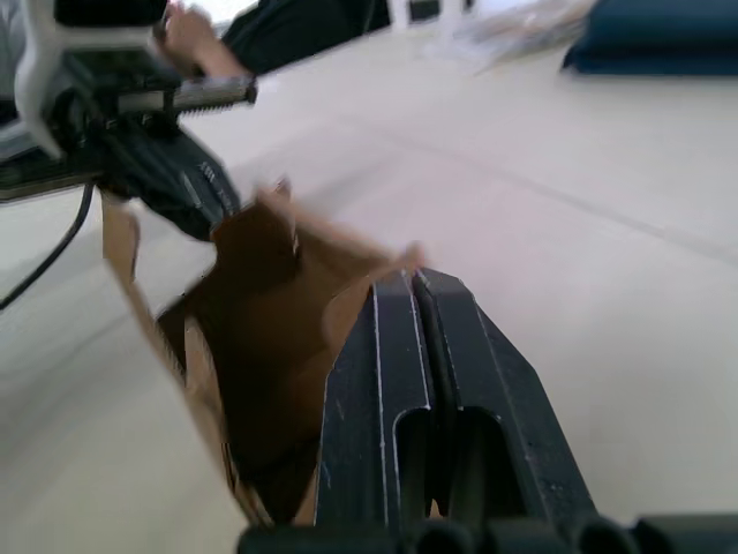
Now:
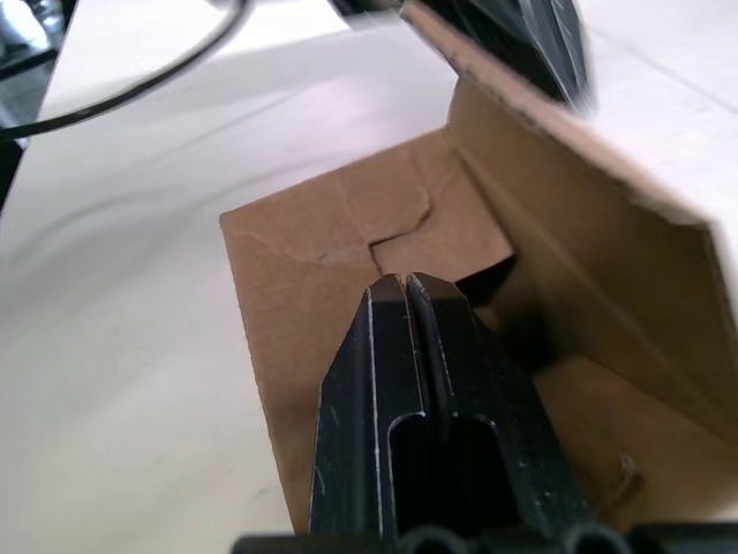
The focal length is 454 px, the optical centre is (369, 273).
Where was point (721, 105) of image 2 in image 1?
[497, 176]
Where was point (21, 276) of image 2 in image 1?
out of view
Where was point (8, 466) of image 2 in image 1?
out of view
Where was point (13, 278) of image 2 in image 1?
out of view
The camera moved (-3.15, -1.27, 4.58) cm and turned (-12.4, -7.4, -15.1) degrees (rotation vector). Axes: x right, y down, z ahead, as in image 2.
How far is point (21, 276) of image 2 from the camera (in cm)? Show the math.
In image 1: out of view, so can't triangulate
Depth ≈ 20.5 cm
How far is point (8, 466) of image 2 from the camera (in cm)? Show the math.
In image 1: out of view, so can't triangulate
Depth ≈ 15.0 cm
